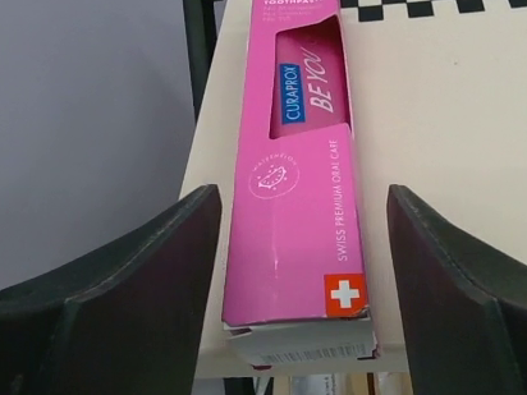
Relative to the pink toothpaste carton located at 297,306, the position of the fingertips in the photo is higher.
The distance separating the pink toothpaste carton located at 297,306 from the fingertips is 0.038 metres.
